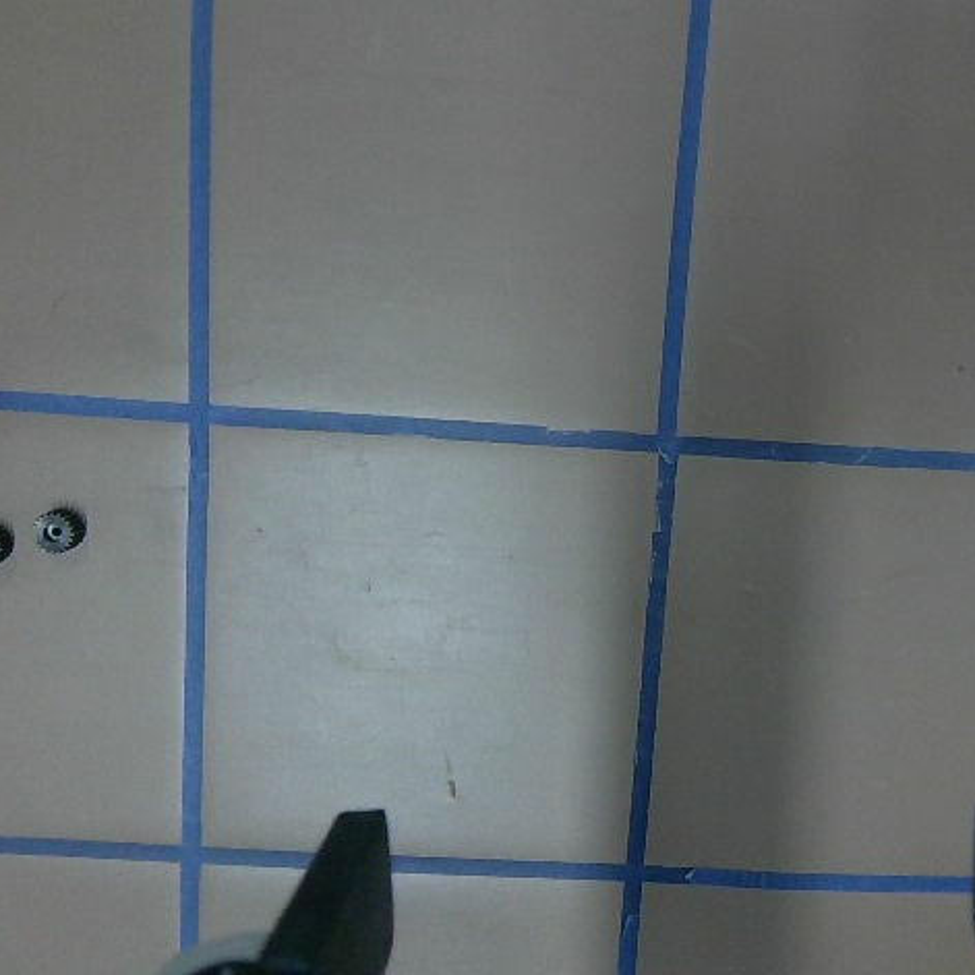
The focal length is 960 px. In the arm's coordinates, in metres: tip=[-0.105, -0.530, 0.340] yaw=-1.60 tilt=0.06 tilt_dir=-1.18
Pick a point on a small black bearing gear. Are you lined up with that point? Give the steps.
Small black bearing gear: at (61, 530)
Going straight down, the gripper lands at: (597, 531)
Error right in the image ≈ -0.274 m
Error up in the image ≈ 0.008 m
Image right, in the arm's axes = (cos(yaw), sin(yaw)) = (cos(-1.60), sin(-1.60)) = (-0.029, -1.000)
Image up, in the arm's axes = (-sin(yaw), cos(yaw)) = (1.000, -0.029)
Move = error right × image right + error up × image up = -0.274 × (-0.029, -1.000) + 0.008 × (1.000, -0.029) = (0.016, 0.274) m
Target = tip + move = (-0.105, -0.530) + (0.016, 0.274) = (-0.089, -0.256) m
Length of the move = √(0.016² + 0.274²) = 0.274 m
Lined up (within 0.02 m)? 0.274 ≥ 0.02, so no
